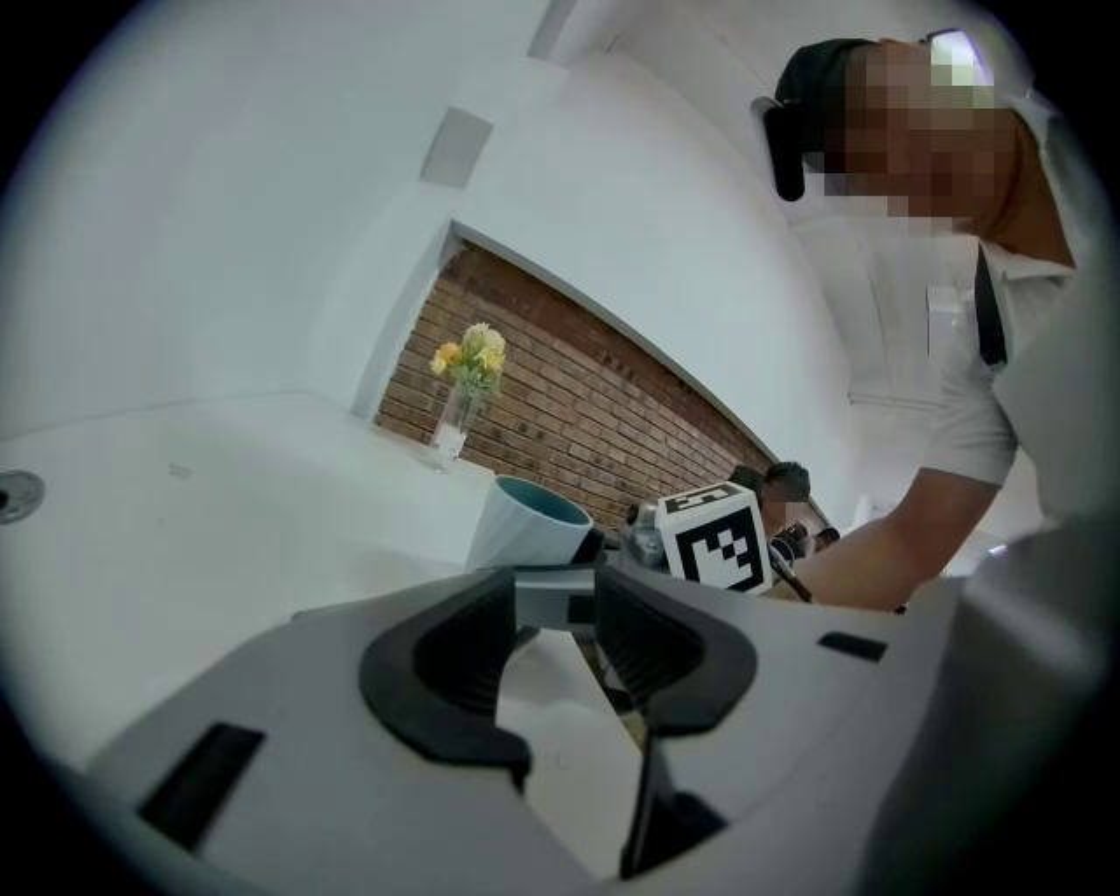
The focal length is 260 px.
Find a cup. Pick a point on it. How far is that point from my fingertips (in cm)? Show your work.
Where the fingertips would meet: pixel (575, 569), depth ≈ 11.0 cm
Cup: pixel (527, 527), depth ≈ 15.8 cm
Ahead = object depth - fingertip depth = 15.8 - 11.0 = 4.8 cm
Right of the fingertips ≈ -2.7 cm
Down from the fingertips ≈ -0.4 cm
Total distance = √(ahead² + right² + down²) = √(4.8² + (-2.7)² + (-0.4)²) = 5.5 cm
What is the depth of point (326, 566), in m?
0.160
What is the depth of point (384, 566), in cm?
20.0
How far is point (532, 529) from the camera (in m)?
0.158
